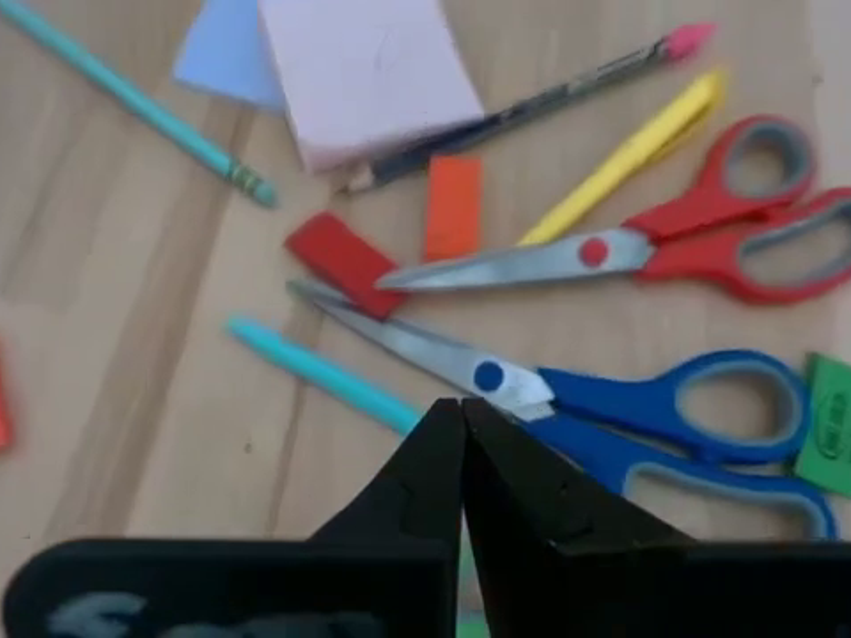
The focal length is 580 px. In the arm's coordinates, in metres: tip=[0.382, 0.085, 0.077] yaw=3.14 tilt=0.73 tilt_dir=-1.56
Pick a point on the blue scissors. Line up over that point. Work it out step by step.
Blue scissors: pixel (632, 399)
Spot straight below the gripper: (437, 473)
Error right in the picture ≈ 0.065 m
Error up in the picture ≈ 0.023 m
Picture right, in the arm's axes = (cos(yaw), sin(yaw)) = (cos(3.14), sin(3.14)) = (-1.000, 0.002)
Picture up, in the arm's axes = (-sin(yaw), cos(yaw)) = (-0.002, -1.000)
Move = error right · picture right + error up · picture up = 0.065 · (-1.000, 0.002) + 0.023 · (-0.002, -1.000) = (-0.065, -0.023) m
Goal = tip + move = (0.382, 0.085) + (-0.065, -0.023) = (0.317, 0.062) m
Length of the move = √((-0.065)² + (-0.023)²) = 0.069 m
Lined up to begin with (within 0.02 m)? 0.069 ≥ 0.02, so no
